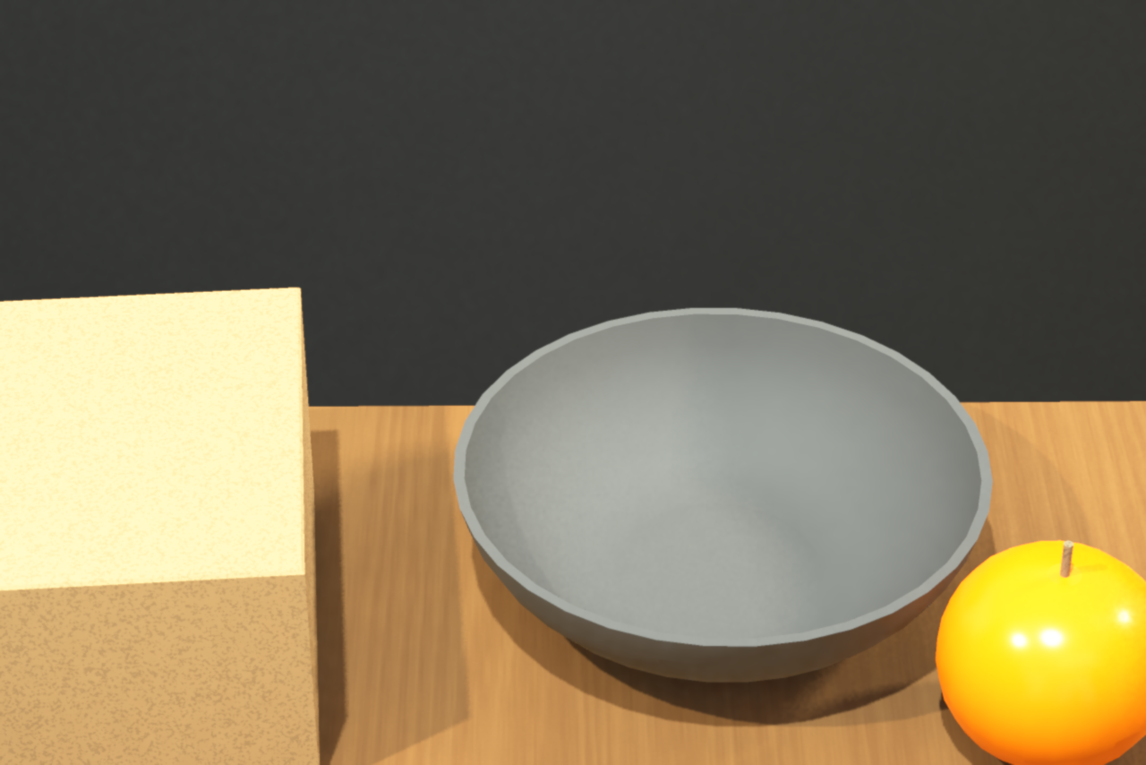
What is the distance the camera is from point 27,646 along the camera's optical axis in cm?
75.4

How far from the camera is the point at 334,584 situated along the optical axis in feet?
2.81

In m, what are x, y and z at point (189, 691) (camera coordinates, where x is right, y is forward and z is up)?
(-0.096, 0.767, -0.078)

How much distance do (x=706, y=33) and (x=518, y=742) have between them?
1.370ft

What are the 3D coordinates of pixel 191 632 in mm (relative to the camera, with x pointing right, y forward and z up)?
(-95, 755, -62)

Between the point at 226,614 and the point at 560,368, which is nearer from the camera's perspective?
the point at 226,614

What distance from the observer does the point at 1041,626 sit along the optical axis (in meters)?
0.76

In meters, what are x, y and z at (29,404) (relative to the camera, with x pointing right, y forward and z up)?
(-0.142, 0.800, -0.006)

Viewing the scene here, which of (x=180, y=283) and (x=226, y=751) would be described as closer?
(x=226, y=751)

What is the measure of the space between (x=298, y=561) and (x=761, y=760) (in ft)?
0.46

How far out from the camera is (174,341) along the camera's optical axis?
822 millimetres

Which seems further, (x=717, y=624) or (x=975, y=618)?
(x=717, y=624)

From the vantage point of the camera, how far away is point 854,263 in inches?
47.83

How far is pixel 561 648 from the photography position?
0.83 metres

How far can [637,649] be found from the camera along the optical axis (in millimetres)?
782

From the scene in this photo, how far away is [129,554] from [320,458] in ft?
0.51

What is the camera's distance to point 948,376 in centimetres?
125.0

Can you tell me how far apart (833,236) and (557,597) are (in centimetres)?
44.7

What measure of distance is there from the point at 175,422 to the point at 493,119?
402mm

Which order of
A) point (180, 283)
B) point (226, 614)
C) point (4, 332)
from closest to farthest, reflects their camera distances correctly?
point (226, 614) < point (4, 332) < point (180, 283)

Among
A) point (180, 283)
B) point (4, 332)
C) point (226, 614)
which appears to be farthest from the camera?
point (180, 283)

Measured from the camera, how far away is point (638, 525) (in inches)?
34.23

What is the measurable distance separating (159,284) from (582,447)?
0.38m
